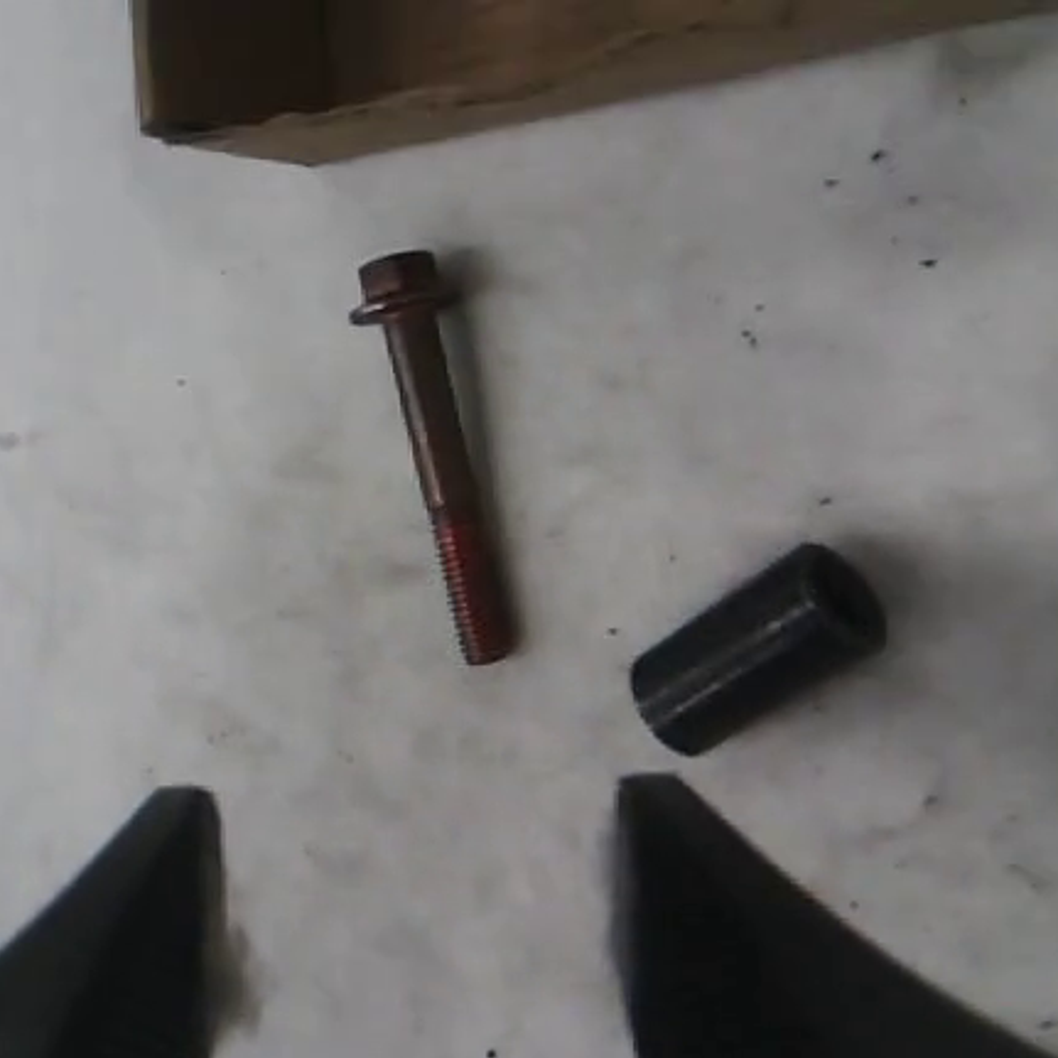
How long would the loose black sleeve be if I held it up to a ruler? In centimetres, please. Roughly is fine. Spell it out.
Four centimetres
Of the loose bolt and the loose black sleeve, which sits deeper in the scene?
The loose bolt
Does the loose black sleeve stretch wider than 3 centimetres? (Y/N)
N
